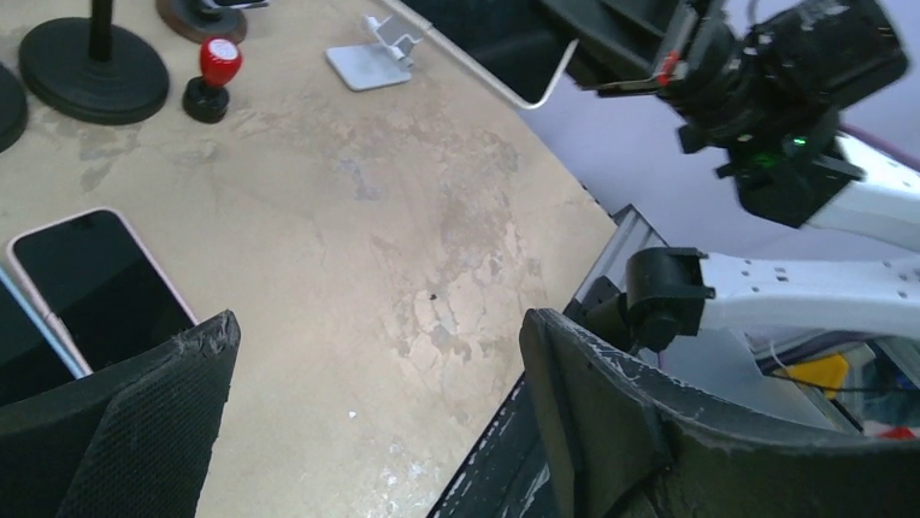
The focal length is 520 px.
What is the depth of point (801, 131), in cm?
34.4
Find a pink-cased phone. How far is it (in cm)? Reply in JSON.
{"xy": [28, 286], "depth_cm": 32.9}
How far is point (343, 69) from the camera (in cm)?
62.2
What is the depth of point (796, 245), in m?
0.70
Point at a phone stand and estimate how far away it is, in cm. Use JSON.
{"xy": [92, 69], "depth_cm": 42.9}
